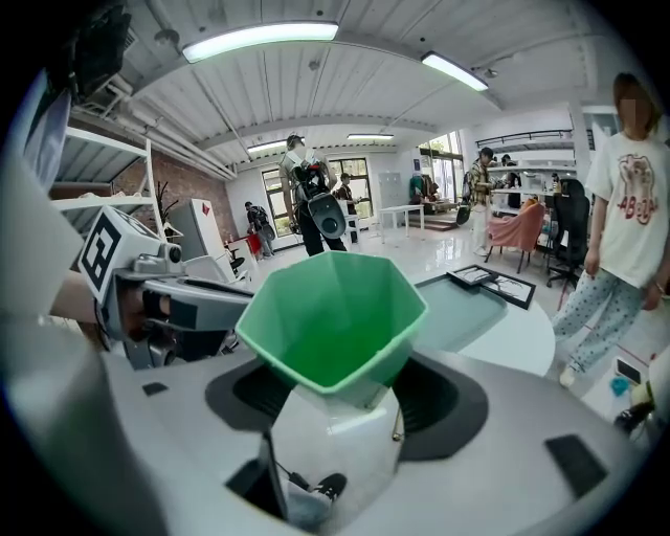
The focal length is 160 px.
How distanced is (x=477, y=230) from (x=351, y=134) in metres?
3.039

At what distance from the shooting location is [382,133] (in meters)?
3.199

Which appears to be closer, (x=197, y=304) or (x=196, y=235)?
(x=197, y=304)

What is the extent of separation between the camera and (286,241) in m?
4.444

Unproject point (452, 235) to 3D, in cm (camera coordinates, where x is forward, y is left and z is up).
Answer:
(303.1, -252.9, 68.4)

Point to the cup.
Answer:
(330, 324)

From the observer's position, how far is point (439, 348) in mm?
257

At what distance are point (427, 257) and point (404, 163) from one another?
162.64 inches

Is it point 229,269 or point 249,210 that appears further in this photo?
point 249,210

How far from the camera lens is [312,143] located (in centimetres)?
359.9

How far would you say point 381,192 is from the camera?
14.916 feet

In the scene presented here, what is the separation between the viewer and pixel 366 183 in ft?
15.436

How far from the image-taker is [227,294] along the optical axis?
0.358ft

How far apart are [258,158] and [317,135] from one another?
6.035 feet

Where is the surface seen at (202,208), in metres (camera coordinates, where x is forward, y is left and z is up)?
(1.624, 1.780, 0.747)

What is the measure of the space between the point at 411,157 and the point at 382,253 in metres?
4.341

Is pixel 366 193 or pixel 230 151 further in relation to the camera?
pixel 366 193

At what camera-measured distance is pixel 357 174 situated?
458.6 centimetres
